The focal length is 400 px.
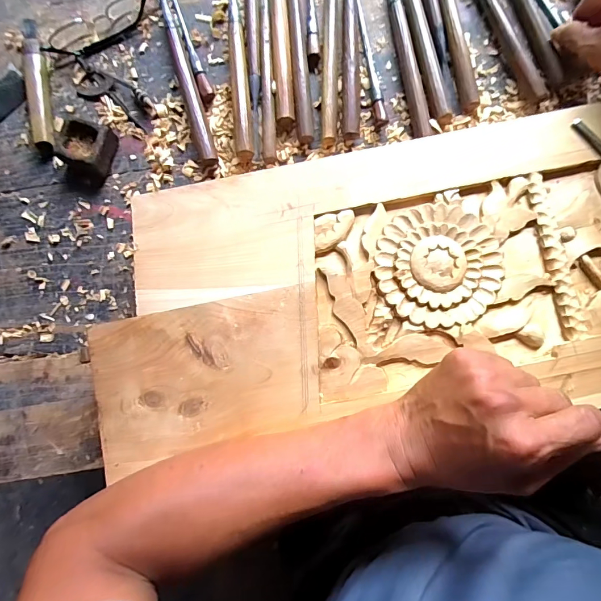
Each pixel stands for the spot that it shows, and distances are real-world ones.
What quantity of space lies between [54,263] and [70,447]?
0.188 metres

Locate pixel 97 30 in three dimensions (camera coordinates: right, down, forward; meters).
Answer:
(-0.219, -0.293, 0.435)

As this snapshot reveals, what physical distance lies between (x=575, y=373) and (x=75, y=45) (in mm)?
588

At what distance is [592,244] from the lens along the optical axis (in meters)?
0.341

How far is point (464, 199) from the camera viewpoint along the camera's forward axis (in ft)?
1.161

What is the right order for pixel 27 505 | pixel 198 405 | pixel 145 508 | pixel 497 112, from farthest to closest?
1. pixel 27 505
2. pixel 497 112
3. pixel 198 405
4. pixel 145 508

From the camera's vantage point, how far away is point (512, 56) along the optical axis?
1.336 ft

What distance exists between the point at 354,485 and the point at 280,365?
11.0 centimetres

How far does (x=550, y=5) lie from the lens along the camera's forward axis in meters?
0.419

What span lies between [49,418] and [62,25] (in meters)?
0.419

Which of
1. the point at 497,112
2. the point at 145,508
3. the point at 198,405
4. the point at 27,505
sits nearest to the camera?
the point at 145,508

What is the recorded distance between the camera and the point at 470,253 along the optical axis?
1.131ft

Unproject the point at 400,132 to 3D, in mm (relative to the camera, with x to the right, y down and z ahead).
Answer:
(104, -174, 417)

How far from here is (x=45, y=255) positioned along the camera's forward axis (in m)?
0.422

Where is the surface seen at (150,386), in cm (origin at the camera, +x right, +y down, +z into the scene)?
(-12.7, 7.3, 33.9)

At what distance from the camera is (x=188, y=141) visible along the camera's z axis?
0.426 meters

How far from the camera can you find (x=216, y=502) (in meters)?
0.272

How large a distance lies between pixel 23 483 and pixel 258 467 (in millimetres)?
842

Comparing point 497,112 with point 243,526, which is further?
point 497,112

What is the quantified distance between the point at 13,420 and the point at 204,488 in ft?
0.842

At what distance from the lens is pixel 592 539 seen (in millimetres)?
436

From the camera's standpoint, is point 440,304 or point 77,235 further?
point 77,235
